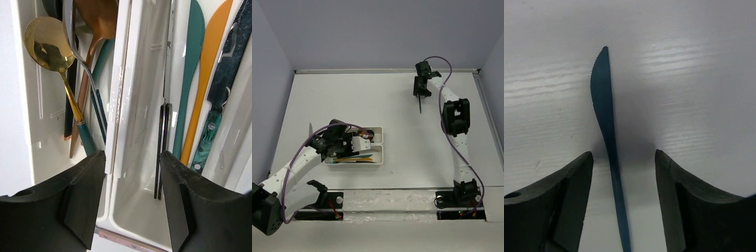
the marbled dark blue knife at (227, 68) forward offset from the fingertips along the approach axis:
61 mm
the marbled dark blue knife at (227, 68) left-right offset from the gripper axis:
78 mm right
